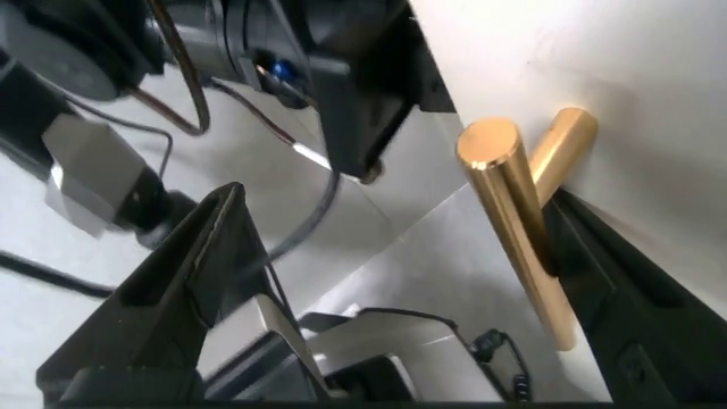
Camera distance of the point at 217,107? Roughly is fine.
About 63 centimetres
